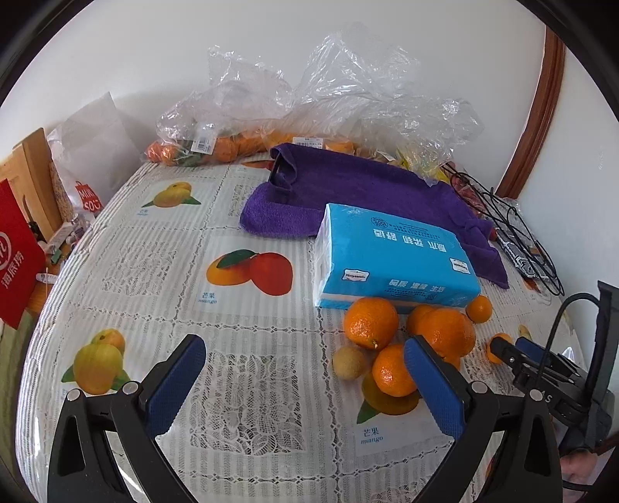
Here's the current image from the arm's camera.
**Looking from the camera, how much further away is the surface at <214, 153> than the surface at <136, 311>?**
roughly 6.6 inches

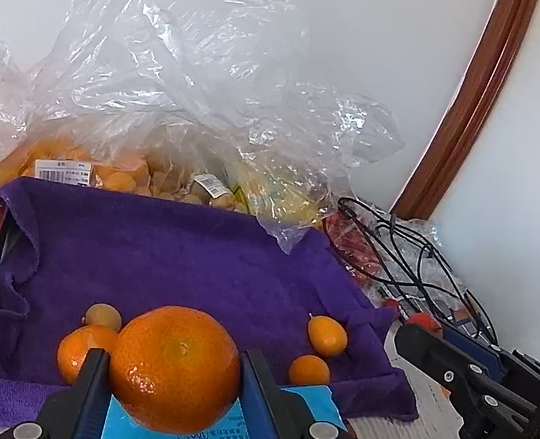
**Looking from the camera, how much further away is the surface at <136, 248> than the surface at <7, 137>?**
roughly 5.3 inches

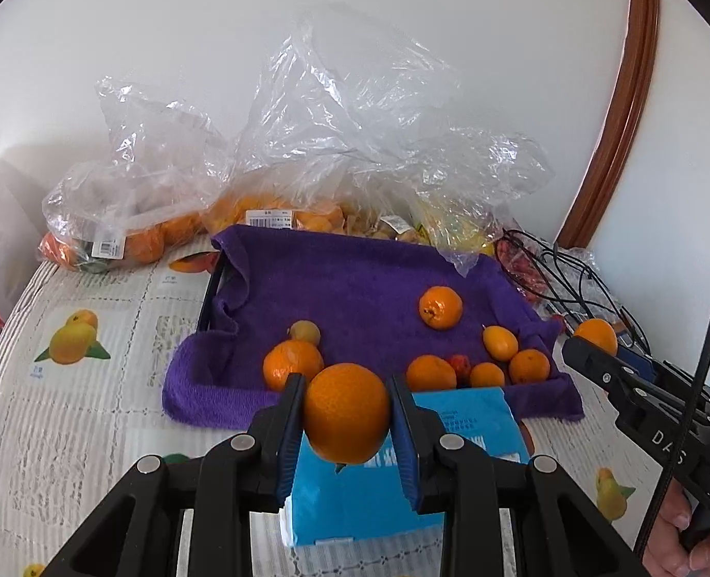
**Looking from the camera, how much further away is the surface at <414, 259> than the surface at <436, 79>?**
roughly 4.2 inches

